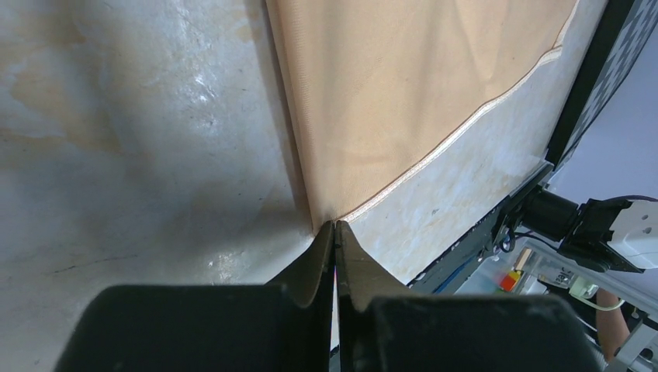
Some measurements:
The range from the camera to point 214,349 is 0.030 metres.
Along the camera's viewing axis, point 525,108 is 0.305 metres out.
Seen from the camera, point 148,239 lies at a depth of 0.095 metres.
